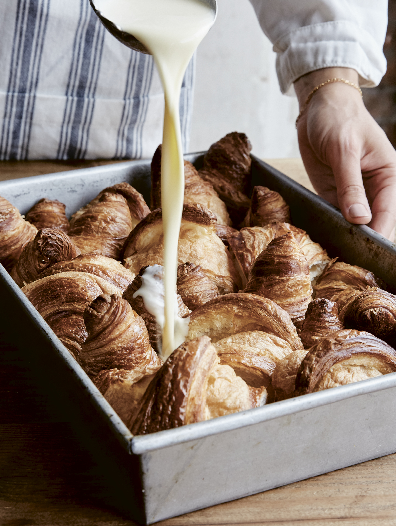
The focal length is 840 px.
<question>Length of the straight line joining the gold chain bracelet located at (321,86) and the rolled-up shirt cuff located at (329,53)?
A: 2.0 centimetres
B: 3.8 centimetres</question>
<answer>B</answer>
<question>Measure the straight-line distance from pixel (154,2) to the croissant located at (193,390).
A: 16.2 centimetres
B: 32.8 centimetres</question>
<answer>B</answer>
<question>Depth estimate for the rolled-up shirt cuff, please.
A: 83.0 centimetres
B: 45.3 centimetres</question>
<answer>A</answer>
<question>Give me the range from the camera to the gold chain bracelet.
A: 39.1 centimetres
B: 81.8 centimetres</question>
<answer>B</answer>
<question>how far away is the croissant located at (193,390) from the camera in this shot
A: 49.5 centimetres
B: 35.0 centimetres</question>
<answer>A</answer>
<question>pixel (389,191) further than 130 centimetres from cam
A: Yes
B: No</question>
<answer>B</answer>
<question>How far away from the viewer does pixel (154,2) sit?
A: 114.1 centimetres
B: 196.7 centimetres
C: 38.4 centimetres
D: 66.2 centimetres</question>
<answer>D</answer>
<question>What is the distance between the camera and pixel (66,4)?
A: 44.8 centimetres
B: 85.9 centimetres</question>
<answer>B</answer>
